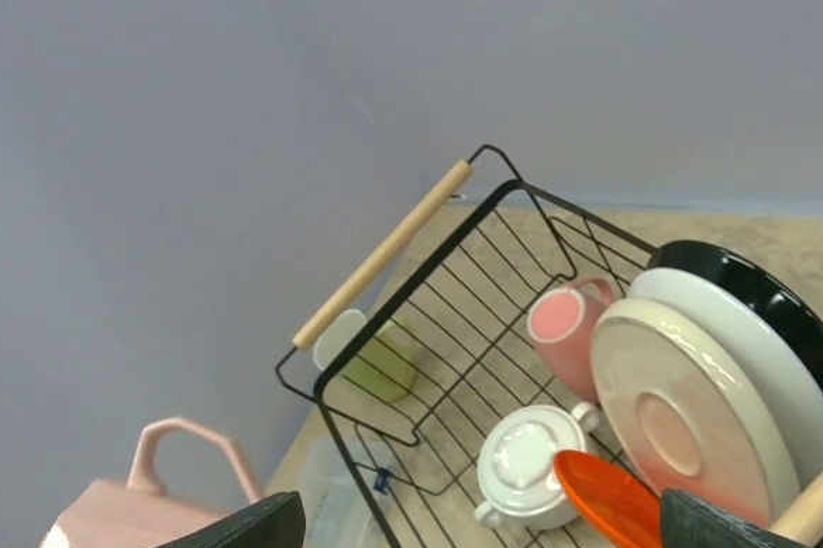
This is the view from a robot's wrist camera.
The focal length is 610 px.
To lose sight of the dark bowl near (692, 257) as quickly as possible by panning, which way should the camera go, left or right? Left.
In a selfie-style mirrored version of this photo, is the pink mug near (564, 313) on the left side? Yes.
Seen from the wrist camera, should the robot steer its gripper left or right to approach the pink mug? Right.
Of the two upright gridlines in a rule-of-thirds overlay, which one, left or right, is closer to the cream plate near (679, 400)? Right.
